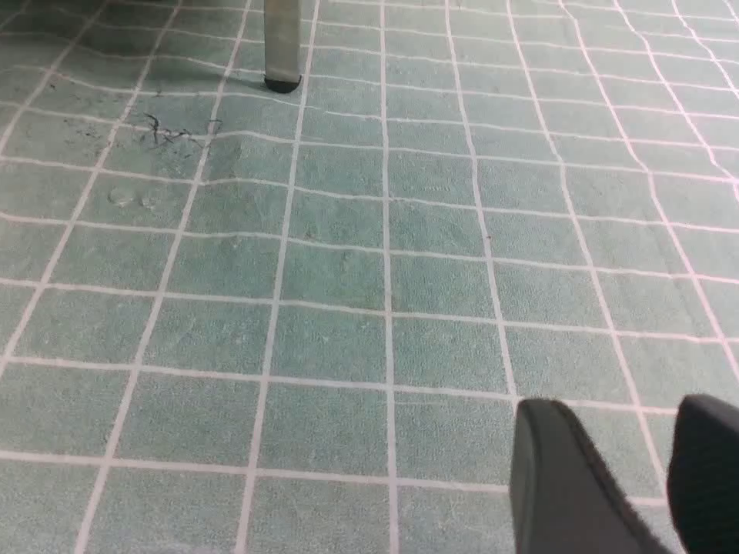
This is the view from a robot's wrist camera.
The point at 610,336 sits 88.8 centimetres from the camera.
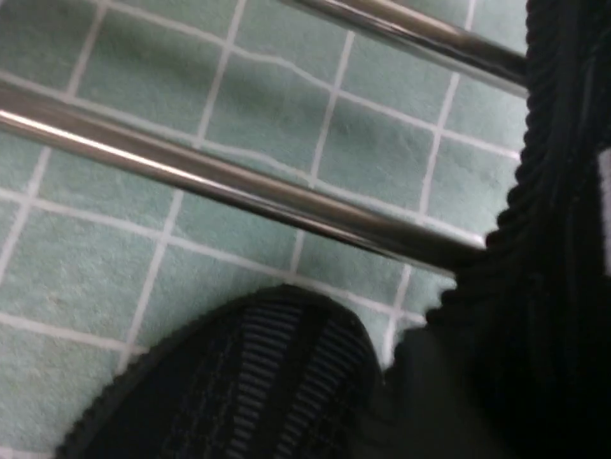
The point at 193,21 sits 98.6 centimetres from the camera.
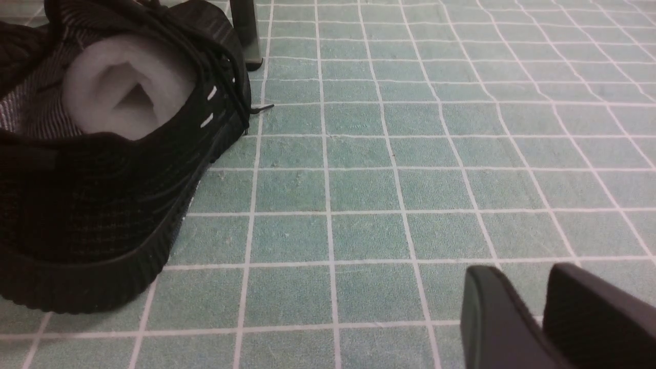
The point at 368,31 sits 142.0 centimetres from the camera.
